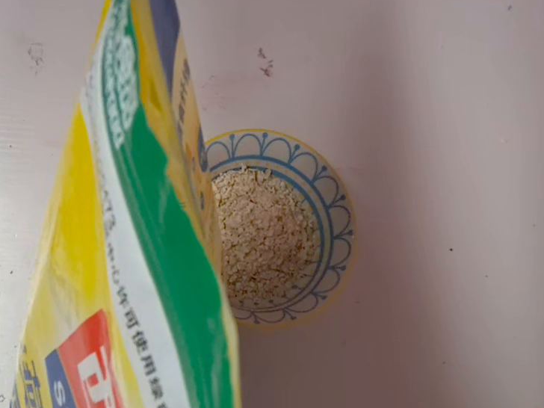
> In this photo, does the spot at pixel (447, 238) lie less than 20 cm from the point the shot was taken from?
No.
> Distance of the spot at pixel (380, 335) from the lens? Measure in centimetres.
36.0 cm from the camera.
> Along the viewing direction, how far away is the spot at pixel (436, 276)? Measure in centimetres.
38.5 cm, roughly.
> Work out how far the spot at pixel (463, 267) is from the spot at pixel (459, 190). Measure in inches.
2.3 in or so.
